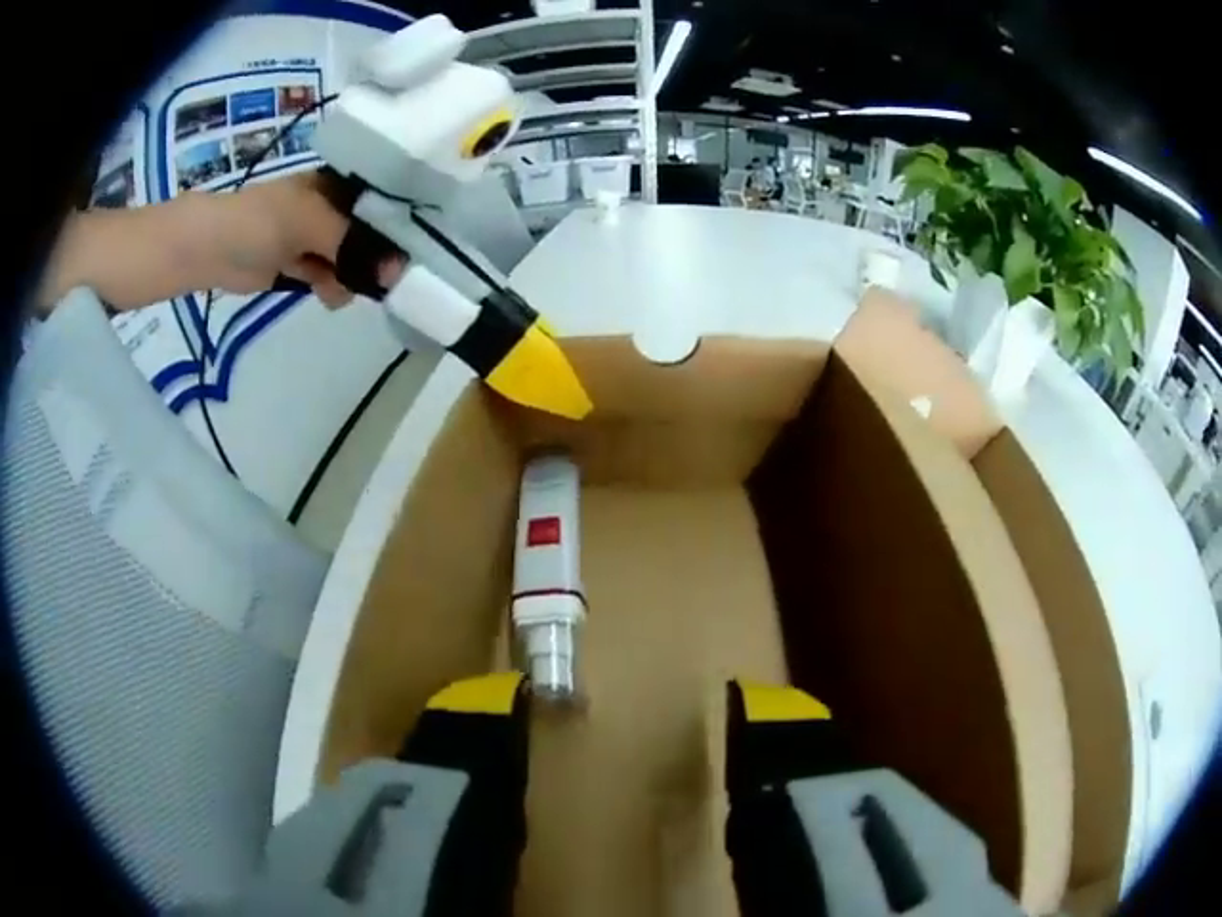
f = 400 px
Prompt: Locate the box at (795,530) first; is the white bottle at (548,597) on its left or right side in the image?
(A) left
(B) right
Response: (A) left

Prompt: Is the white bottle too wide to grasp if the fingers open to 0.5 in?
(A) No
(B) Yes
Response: (B) Yes

